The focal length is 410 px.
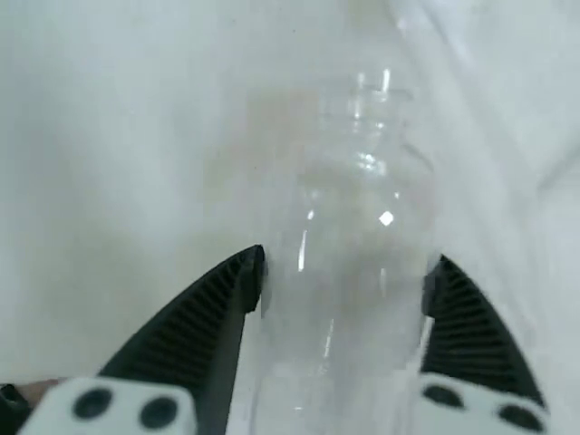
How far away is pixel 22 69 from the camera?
175mm

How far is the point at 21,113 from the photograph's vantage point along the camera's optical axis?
17.6 cm

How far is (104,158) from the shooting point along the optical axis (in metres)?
0.169

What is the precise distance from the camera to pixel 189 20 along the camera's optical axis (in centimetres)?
16.0

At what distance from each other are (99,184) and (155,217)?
0.027 meters

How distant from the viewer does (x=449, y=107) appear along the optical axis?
14.4 centimetres

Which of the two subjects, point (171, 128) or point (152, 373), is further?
point (171, 128)

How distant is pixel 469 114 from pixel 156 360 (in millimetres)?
124

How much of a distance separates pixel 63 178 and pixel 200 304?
108mm

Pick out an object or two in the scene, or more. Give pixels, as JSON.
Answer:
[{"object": "clear bottle", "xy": [349, 227]}]

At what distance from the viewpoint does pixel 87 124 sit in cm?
17.0

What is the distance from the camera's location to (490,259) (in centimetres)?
13.9

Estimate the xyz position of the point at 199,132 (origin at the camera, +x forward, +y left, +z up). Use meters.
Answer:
(0.162, 0.039, 0.034)

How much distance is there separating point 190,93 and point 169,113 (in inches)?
0.46

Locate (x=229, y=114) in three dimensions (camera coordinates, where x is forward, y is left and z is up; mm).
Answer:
(160, 27, 41)

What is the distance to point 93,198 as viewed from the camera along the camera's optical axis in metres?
0.173

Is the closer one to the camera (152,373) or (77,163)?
(152,373)
